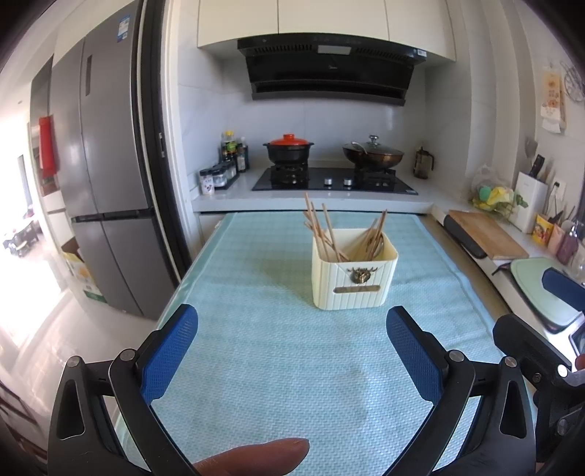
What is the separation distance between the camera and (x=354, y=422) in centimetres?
24.3

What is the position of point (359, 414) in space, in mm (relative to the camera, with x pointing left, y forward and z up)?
(-104, 255, -257)

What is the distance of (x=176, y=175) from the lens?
2.488 feet

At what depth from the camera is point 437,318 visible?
0.398 meters

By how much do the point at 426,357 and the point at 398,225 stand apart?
0.785 metres

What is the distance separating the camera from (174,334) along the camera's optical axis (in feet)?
0.276

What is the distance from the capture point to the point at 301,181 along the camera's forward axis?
1034 mm

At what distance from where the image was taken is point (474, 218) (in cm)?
64.1

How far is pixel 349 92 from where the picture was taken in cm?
101.0

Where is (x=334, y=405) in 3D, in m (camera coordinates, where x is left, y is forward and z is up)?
(-0.067, 0.275, -0.249)

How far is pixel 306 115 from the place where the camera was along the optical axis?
1176 mm

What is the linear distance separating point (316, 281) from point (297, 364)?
0.166 metres

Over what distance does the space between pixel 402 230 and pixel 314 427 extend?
0.681 metres

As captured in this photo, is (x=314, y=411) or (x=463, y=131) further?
(x=463, y=131)

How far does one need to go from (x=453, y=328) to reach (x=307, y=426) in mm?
358

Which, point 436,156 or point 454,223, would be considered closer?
point 454,223

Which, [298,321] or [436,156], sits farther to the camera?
[436,156]
